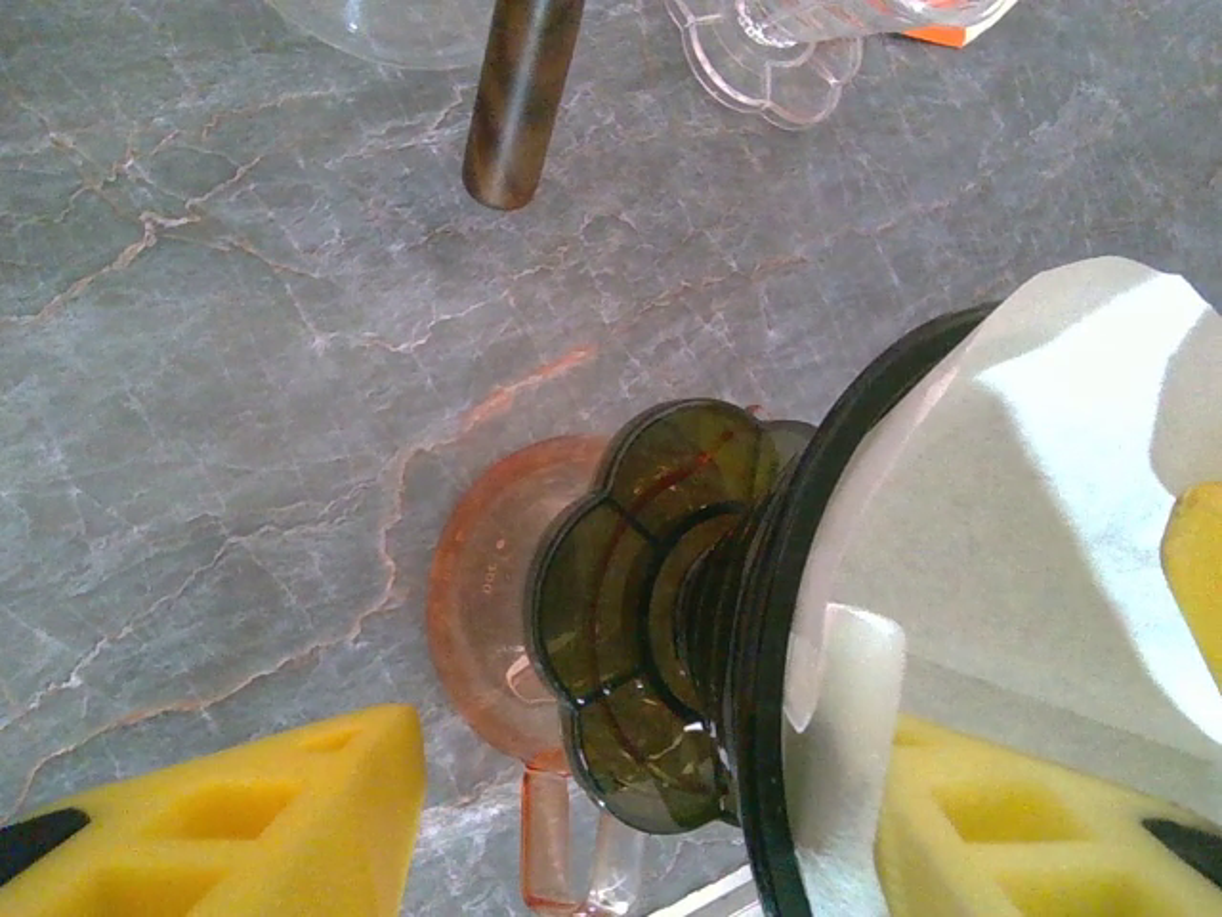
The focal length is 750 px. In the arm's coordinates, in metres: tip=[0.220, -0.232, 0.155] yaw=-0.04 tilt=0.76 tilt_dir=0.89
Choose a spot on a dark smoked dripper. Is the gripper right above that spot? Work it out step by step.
Dark smoked dripper: pixel (650, 633)
Where the gripper would land: (375, 638)
Gap right in the image ~ 0.037 m
Gap up in the image ~ 0.007 m
Image right, in the arm's axes = (cos(yaw), sin(yaw)) = (cos(-0.04), sin(-0.04)) = (0.999, -0.040)
Image up, in the arm's axes = (-sin(yaw), cos(yaw)) = (0.040, 0.999)
Move = gap right * image right + gap up * image up = 0.037 * (0.999, -0.040) + 0.007 * (0.040, 0.999) = (0.037, 0.006) m
New position = tip + move = (0.220, -0.232) + (0.037, 0.006) = (0.257, -0.226) m
Distance to move = sqrt(0.037**2 + 0.006**2) = 0.037 m
Lined up (within 0.02 m)? 0.037 >= 0.02, so no
